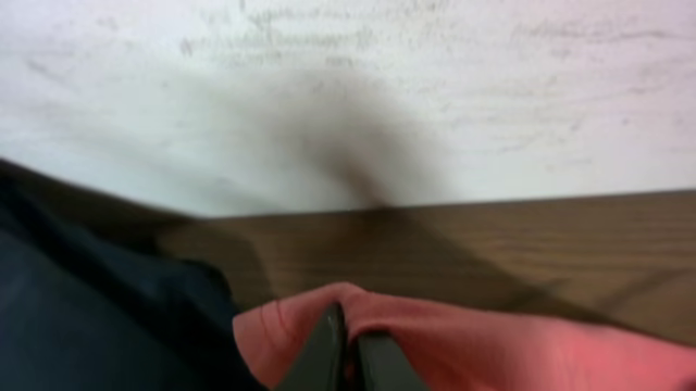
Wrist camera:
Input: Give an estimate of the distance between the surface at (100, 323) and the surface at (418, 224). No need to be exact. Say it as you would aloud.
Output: eight inches
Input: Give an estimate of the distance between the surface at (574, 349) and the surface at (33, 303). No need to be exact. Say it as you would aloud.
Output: eleven inches
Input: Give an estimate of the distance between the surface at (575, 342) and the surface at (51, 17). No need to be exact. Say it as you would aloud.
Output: twelve inches
